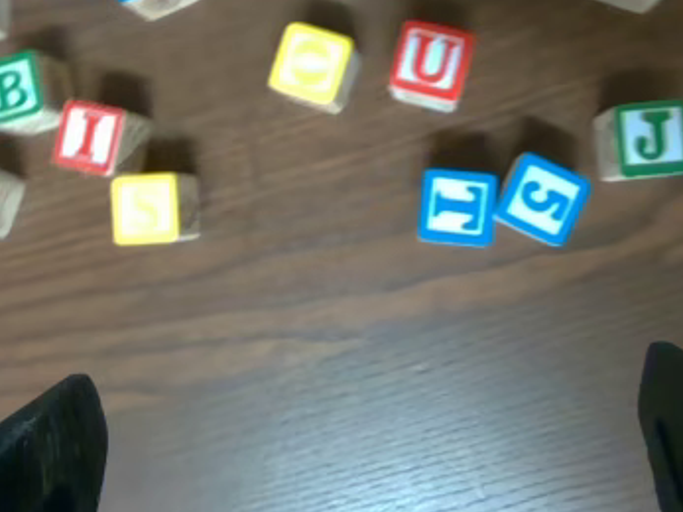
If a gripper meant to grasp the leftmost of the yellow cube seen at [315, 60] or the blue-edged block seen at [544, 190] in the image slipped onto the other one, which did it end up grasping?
the blue-edged block
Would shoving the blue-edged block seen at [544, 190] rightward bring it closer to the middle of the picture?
no
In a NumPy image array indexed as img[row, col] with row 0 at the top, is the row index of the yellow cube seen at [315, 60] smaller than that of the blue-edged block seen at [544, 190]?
yes
